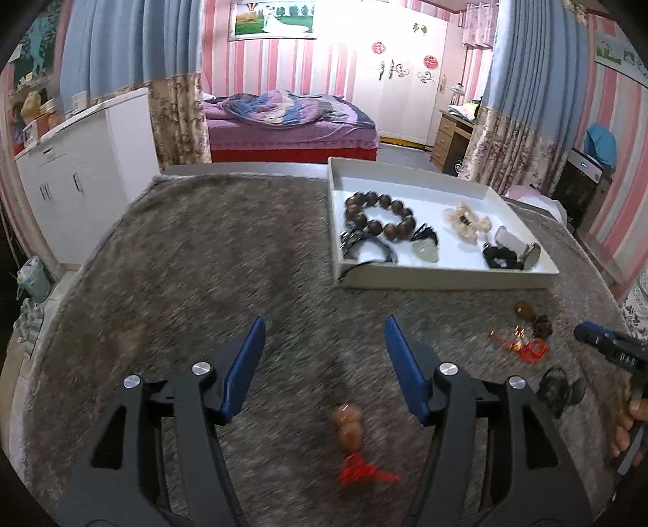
Q1. The point at x=365, y=405 — depth? (in inches)
A1. In this image, the depth of the point at x=365, y=405 is roughly 6.0 inches.

Q2. The point at x=311, y=291: more than 4 inches from the lens or not?
A2. yes

Q3. The point at x=396, y=184 or the point at x=308, y=464: which one is farther away from the camera?
A3. Of the point at x=396, y=184 and the point at x=308, y=464, the more distant from the viewpoint is the point at x=396, y=184.

Q4. am i right that the point at x=207, y=101 is further from camera than the point at x=158, y=159
A4. yes

Q5. The point at x=308, y=464 from the point at x=340, y=55, distance? (in inches)
A5. As the crow flies, the point at x=308, y=464 to the point at x=340, y=55 is 161.8 inches.

Q6. does the point at x=340, y=55 exceed 200 inches in distance from the camera
A6. no

